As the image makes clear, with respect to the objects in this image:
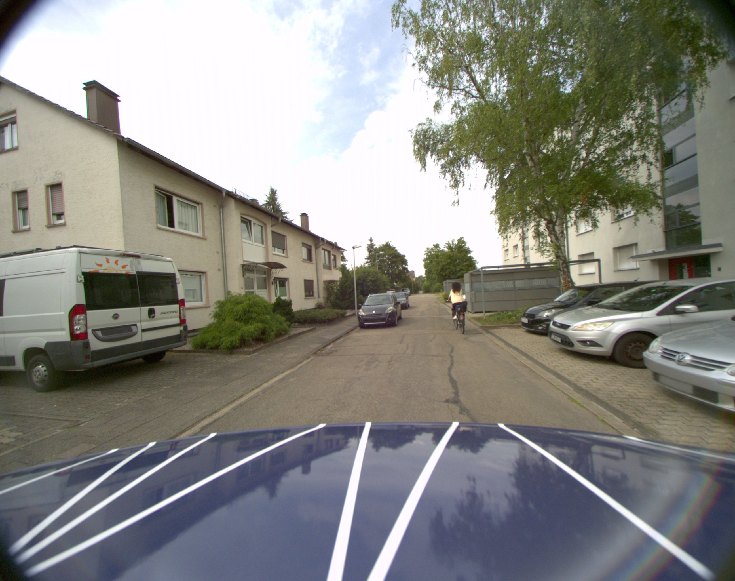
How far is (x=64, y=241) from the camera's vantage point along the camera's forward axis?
26.1ft

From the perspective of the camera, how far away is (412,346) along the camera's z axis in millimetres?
7672

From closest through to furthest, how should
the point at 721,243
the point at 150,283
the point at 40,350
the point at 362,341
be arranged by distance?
the point at 40,350, the point at 150,283, the point at 362,341, the point at 721,243

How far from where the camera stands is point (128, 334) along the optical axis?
16.7 feet

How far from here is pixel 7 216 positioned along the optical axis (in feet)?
27.6

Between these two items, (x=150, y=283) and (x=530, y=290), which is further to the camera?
(x=530, y=290)

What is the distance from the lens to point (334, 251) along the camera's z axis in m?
25.8

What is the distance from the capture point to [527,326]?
7905mm

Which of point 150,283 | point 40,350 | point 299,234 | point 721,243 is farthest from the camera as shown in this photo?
point 299,234

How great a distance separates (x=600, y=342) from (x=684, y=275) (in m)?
11.9

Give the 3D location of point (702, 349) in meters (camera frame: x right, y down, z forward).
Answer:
(4.00, 0.68, 3.09)

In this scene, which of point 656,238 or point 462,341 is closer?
point 462,341

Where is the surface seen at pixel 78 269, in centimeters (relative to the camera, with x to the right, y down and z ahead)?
(-499, -40, 444)

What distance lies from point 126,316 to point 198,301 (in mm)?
5733

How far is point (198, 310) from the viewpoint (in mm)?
10127

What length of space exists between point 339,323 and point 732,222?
15610 mm

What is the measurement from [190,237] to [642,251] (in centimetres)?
2068

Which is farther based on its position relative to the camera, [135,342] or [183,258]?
[183,258]

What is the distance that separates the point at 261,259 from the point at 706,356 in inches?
554

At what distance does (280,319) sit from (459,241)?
29.3 m

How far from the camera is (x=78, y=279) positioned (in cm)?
440

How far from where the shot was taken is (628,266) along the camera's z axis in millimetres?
14113

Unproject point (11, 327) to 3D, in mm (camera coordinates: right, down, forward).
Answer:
(-6181, 590, 4467)
